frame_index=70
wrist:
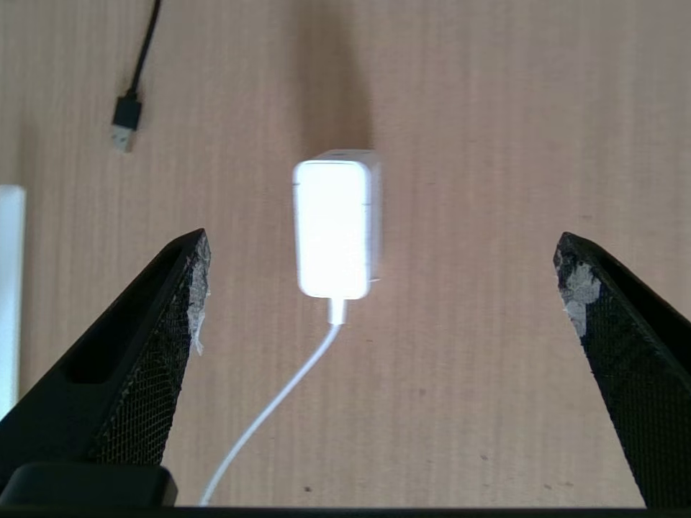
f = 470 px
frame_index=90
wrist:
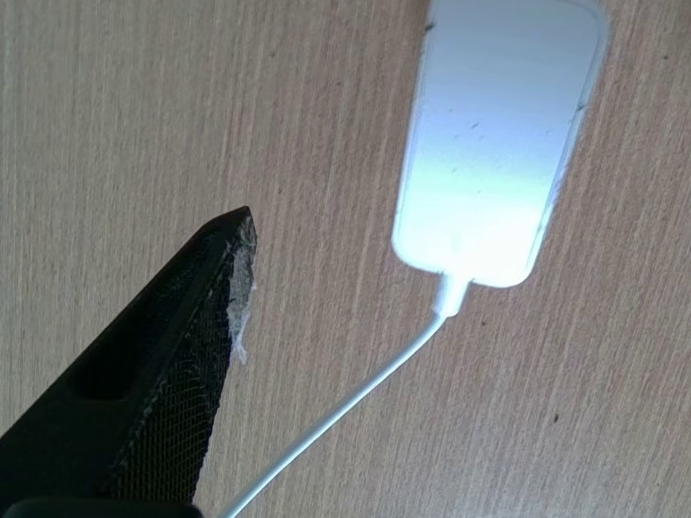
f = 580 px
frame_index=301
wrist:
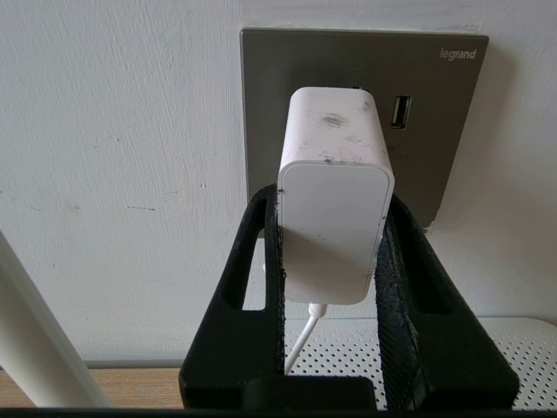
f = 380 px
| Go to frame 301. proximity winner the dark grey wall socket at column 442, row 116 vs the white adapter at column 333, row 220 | the white adapter |
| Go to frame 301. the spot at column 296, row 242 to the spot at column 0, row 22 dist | 13.3 cm |
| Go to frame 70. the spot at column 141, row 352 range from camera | 7.5 cm |
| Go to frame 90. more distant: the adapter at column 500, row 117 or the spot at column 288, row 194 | the spot at column 288, row 194 |
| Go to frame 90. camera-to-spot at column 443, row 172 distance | 10.4 cm |
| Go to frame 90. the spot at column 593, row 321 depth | 15.9 cm |
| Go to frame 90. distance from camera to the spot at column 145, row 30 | 17.7 cm |
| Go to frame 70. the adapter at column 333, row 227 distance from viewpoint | 18.5 cm |
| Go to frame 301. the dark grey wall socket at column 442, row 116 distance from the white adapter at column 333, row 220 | 7.6 cm |
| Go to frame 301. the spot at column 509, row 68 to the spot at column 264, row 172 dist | 10.5 cm |
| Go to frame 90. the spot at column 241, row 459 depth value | 19.5 cm |
